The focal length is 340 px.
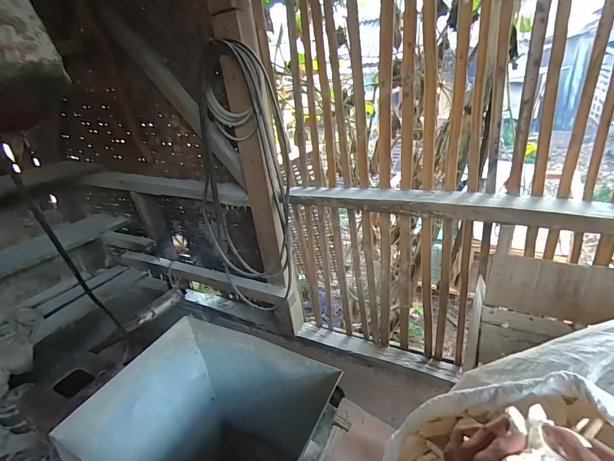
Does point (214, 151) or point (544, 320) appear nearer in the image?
point (544, 320)

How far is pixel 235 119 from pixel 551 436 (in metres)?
0.970

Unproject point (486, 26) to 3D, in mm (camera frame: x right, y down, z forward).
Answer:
(399, -452, 750)

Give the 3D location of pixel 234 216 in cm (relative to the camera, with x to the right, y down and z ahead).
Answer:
(-29.5, -5.8, 137.6)

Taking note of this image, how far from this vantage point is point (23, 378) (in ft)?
5.113

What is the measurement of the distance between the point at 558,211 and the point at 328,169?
0.611 m

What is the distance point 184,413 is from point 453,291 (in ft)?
3.147

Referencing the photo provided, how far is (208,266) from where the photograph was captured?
5.354 ft

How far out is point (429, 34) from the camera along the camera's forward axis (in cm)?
80.4

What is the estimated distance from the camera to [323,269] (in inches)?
51.28

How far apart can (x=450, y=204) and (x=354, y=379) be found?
809mm

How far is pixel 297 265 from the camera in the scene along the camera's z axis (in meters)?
1.365

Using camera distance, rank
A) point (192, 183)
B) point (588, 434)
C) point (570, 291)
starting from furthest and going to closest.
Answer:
point (192, 183), point (570, 291), point (588, 434)

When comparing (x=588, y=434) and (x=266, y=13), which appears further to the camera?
(x=266, y=13)

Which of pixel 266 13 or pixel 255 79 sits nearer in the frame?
pixel 255 79

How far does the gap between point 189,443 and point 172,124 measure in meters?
1.129

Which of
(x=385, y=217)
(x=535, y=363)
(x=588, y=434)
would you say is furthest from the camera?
(x=385, y=217)

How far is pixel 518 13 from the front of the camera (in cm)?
101.1

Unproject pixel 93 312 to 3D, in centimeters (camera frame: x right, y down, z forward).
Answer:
(-112.5, 43.0, 177.1)

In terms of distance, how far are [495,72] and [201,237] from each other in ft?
4.013

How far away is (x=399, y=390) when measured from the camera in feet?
4.055

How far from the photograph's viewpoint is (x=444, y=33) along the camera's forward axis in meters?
1.177

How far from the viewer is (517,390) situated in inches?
17.00
